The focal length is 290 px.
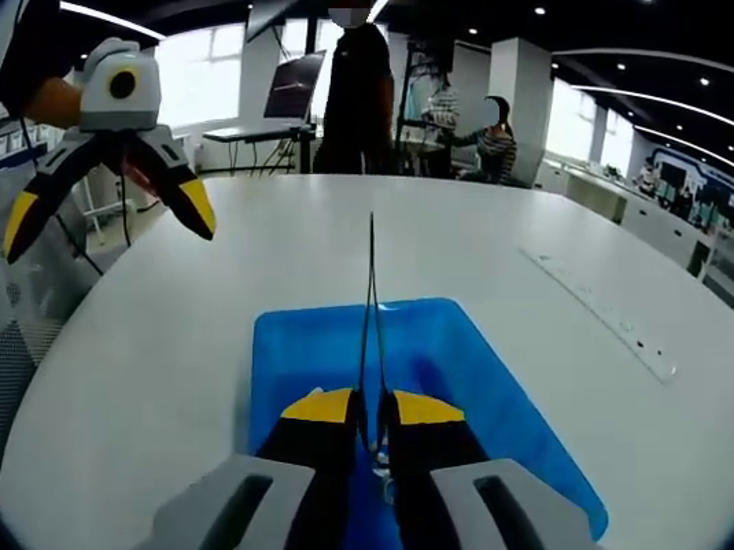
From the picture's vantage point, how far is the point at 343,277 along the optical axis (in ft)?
0.961

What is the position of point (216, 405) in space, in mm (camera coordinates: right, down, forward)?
(-94, 82, 151)

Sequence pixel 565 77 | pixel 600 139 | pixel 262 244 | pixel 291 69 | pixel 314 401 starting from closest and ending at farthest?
1. pixel 314 401
2. pixel 262 244
3. pixel 291 69
4. pixel 565 77
5. pixel 600 139

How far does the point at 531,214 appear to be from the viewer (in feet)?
1.896

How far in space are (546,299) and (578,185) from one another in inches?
116.51

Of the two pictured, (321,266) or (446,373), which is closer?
(446,373)

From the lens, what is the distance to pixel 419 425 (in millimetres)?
81

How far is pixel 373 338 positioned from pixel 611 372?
0.219m

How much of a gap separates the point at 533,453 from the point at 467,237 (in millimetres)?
351

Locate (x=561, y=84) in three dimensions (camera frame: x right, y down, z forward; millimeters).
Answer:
(3440, -3340, 3415)

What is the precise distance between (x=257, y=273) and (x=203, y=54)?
4.880 meters

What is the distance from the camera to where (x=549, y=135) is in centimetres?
379.7

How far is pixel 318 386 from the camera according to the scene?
172 mm

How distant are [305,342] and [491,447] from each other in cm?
12.2

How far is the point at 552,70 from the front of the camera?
3274mm

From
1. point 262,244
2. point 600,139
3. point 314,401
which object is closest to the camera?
point 314,401

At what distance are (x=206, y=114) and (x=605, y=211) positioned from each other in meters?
5.410

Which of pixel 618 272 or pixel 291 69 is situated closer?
pixel 618 272

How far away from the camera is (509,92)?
3.132 metres

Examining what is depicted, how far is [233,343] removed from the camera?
20.0 centimetres

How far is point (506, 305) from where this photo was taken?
0.881 ft

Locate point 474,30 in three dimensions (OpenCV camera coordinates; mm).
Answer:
(1597, -3675, 2986)

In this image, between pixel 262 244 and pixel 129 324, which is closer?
pixel 129 324
